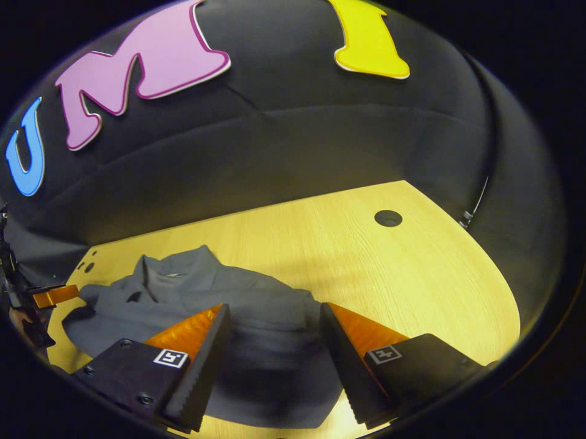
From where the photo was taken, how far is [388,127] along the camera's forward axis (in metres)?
0.322

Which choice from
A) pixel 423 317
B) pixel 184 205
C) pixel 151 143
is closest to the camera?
pixel 423 317

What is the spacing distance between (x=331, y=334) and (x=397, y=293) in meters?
0.168

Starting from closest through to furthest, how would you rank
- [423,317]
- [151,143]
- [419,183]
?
1. [423,317]
2. [151,143]
3. [419,183]

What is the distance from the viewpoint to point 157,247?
37.6cm

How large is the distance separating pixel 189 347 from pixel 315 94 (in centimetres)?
36.4

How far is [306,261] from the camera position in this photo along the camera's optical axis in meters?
0.298

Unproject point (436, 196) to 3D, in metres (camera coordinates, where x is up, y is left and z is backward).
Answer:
(0.075, -0.410, -0.443)

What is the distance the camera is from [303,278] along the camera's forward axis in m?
0.271

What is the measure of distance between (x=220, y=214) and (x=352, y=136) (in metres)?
0.335

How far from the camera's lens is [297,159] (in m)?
0.348

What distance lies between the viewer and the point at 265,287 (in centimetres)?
24.5

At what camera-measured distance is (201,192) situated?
357mm

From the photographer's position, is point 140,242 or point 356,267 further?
point 140,242

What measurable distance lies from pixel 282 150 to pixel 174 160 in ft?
0.634

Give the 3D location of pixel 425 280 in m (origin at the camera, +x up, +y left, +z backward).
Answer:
(-0.098, -0.198, -0.228)

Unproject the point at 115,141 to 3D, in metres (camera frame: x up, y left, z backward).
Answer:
(0.159, 0.296, -0.205)

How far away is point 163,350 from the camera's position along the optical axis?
57 mm

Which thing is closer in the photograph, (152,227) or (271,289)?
(271,289)

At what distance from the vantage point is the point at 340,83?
23.9 cm

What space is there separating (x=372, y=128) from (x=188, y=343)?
42.5 cm

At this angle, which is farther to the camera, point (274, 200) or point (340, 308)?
point (274, 200)

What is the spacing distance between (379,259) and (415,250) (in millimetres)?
70
